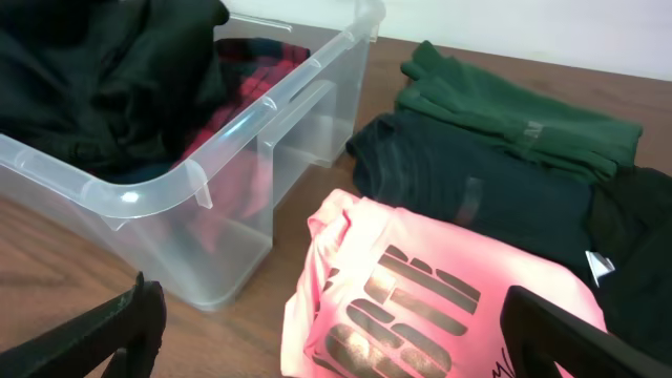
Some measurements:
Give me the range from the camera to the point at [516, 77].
0.481 m

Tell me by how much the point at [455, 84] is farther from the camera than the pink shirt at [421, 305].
0.182 m

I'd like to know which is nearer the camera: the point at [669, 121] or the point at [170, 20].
the point at [170, 20]

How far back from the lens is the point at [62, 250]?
0.267 m

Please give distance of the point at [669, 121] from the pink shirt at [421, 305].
0.433 m

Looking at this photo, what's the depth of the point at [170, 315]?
0.231 m

